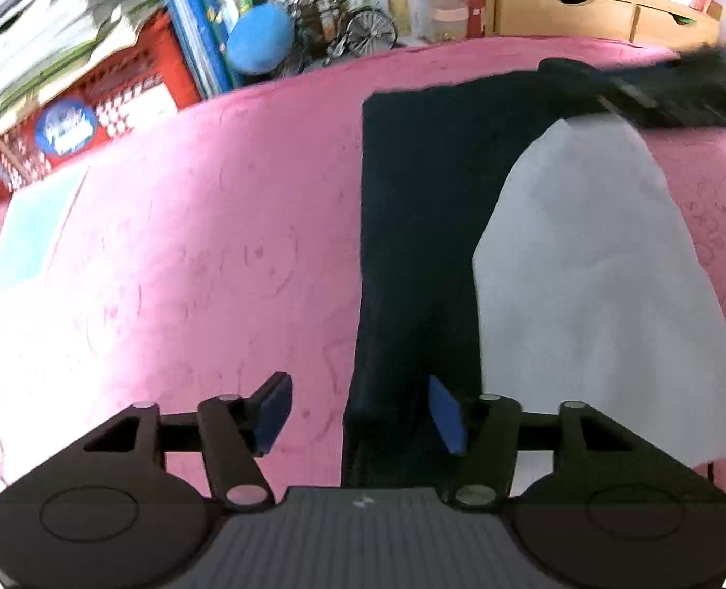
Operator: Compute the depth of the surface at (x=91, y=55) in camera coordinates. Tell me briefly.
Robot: Relative to the camera, the surface at (x=91, y=55) sits at a depth of 288 mm.
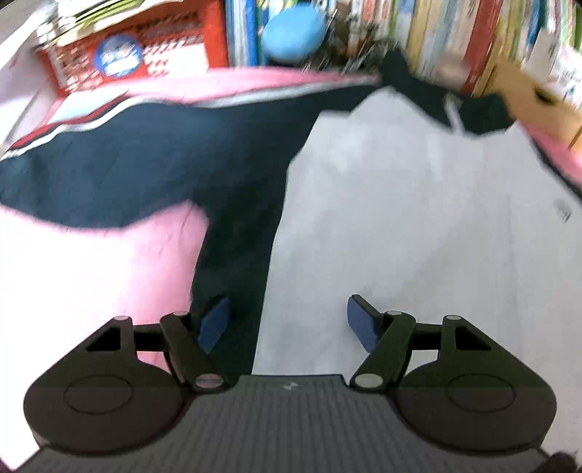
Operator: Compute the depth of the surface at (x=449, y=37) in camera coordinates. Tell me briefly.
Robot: Relative to the camera, the surface at (x=449, y=37) sits at a depth of 230 mm.
